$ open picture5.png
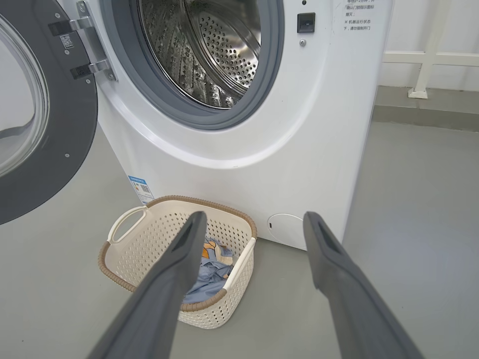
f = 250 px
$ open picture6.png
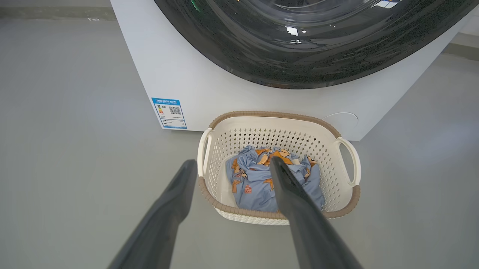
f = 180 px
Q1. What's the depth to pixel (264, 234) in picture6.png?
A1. Approx. 37.7 centimeters

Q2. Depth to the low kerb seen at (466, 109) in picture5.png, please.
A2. Approx. 84.3 centimeters

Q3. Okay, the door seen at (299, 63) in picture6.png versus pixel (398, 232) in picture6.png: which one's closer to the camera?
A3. The door seen at (299, 63) in picture6.png

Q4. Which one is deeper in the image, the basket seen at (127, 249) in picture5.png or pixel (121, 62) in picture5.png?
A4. The basket seen at (127, 249) in picture5.png

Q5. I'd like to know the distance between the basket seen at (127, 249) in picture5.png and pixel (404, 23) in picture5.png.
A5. Approx. 116.4 centimeters

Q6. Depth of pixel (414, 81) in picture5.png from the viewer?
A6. Approx. 96.8 centimeters

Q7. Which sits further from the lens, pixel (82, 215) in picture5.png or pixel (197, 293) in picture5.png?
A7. Pixel (82, 215) in picture5.png

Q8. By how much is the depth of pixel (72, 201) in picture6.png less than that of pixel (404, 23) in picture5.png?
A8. 47.5 centimeters

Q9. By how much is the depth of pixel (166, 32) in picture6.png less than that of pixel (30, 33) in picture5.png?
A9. 6.2 centimeters

